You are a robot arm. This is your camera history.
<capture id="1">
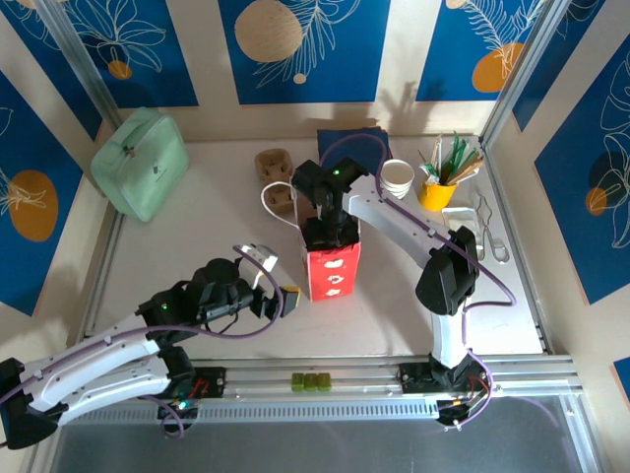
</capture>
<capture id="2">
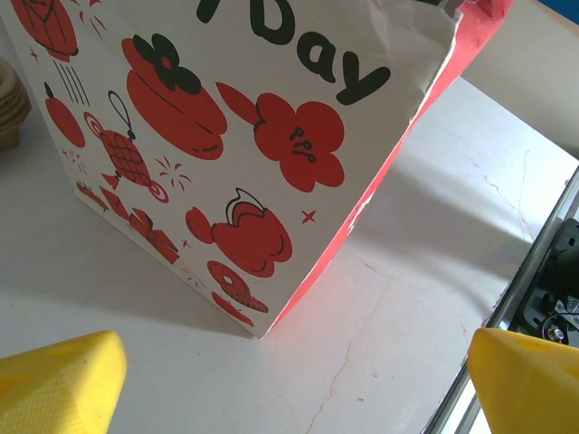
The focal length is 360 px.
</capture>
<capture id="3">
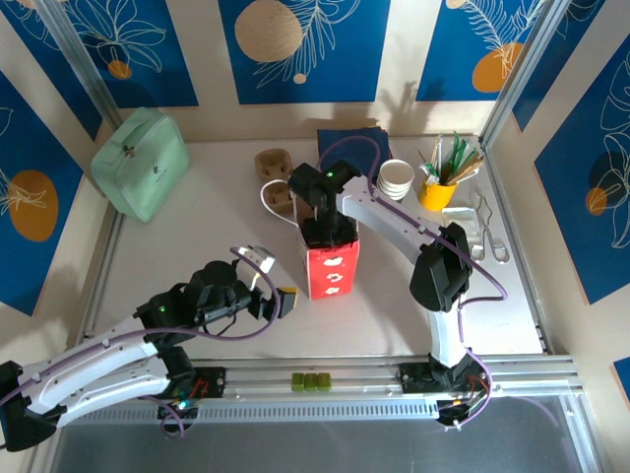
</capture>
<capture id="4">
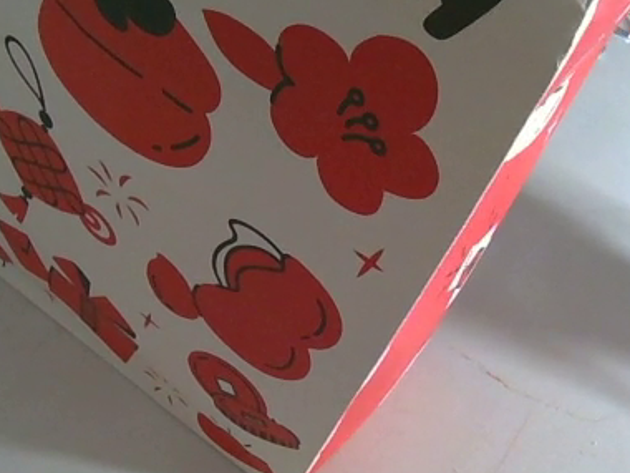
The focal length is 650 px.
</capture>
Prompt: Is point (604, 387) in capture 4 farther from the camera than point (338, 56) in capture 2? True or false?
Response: true

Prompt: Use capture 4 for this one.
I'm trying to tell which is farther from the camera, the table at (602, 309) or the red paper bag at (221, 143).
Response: the table

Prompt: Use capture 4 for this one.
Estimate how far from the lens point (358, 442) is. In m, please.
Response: about 0.302 m

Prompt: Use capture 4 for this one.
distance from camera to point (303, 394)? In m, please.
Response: about 0.209 m

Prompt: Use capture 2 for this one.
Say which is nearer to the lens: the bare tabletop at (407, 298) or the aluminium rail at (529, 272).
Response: the bare tabletop

